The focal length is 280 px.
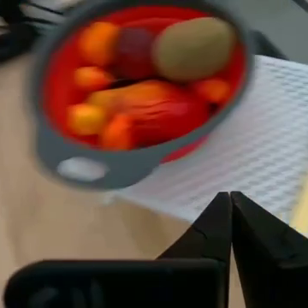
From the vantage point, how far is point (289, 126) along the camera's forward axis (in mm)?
267

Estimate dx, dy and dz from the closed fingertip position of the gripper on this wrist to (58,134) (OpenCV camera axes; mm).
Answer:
(-98, -34, 114)

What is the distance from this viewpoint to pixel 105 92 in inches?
10.42

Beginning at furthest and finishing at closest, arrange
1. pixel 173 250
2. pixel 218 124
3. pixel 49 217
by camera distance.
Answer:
pixel 49 217, pixel 218 124, pixel 173 250

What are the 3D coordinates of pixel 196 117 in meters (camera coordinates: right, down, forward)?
(0.037, -0.031, 0.236)

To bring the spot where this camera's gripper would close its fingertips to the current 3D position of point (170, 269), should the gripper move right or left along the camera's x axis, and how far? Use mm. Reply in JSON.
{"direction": "left", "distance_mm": 27}

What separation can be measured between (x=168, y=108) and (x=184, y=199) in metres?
0.085

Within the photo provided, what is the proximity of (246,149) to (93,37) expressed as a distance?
18.1 cm

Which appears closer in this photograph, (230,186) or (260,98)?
(230,186)

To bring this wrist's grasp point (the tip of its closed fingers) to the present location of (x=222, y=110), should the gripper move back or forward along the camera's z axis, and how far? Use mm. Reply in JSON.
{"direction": "forward", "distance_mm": 90}

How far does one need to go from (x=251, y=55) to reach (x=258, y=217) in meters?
0.179

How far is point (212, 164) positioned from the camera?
0.873 ft

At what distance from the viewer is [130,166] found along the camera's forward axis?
19.2 centimetres

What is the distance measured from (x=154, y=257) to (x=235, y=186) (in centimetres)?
17.6

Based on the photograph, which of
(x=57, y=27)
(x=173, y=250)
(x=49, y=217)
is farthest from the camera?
(x=49, y=217)

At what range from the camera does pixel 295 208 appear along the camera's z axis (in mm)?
228

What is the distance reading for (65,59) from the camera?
0.287m

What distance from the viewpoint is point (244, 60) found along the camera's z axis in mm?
218

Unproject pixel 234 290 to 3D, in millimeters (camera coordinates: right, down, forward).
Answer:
(99, 168, 327)

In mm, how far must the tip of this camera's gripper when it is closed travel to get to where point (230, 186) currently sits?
153

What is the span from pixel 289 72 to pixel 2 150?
0.461 meters

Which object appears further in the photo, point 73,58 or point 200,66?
point 73,58

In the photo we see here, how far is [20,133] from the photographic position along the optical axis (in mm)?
517

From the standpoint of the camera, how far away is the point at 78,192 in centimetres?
44.0

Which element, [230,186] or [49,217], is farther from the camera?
[49,217]

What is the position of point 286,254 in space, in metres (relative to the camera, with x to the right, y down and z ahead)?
(0.028, 0.022, 0.056)

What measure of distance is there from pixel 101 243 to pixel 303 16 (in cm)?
192.4
